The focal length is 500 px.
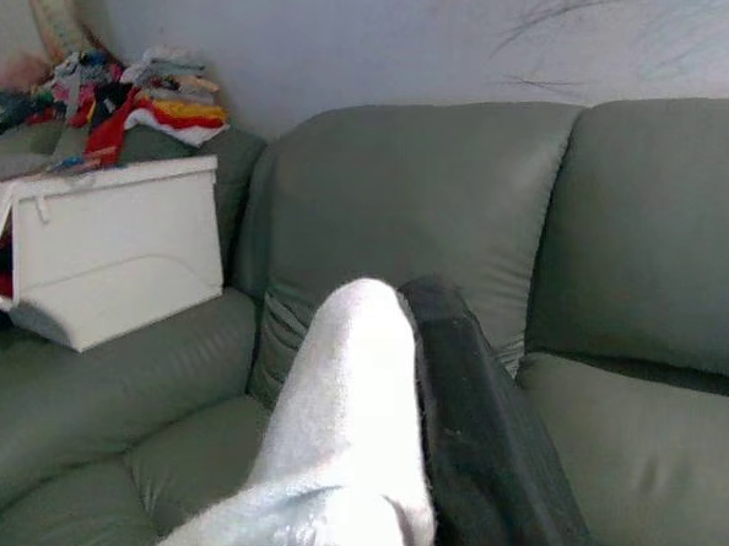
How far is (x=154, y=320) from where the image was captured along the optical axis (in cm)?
90.6

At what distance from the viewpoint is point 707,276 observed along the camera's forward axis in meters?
0.577

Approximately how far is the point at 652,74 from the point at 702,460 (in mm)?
556

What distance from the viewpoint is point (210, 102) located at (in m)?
1.255

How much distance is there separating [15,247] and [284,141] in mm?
486

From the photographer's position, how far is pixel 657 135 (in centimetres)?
63.1

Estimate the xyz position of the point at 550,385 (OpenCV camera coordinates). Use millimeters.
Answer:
(261, 158, 698)

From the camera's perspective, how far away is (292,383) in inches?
2.78

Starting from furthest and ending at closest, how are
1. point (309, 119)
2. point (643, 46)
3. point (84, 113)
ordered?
point (84, 113) > point (309, 119) > point (643, 46)

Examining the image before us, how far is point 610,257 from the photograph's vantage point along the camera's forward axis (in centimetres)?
64.3

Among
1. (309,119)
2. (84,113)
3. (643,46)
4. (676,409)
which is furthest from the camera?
(84,113)

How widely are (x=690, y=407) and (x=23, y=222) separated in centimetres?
94.2

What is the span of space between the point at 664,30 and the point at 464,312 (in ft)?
2.834

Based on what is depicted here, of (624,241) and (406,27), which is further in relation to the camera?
(406,27)

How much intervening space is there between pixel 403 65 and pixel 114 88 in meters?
0.795

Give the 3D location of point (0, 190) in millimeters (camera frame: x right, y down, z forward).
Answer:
(-565, -128, 751)

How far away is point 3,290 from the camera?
2.710 feet

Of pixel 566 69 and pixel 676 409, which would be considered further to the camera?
pixel 566 69

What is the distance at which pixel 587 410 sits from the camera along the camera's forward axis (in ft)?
2.155

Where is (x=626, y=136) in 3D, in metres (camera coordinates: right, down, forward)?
(0.347, -0.180, 0.654)

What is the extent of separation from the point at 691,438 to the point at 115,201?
2.961ft

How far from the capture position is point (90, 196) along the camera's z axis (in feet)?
2.613

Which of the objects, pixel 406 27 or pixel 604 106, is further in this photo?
pixel 406 27
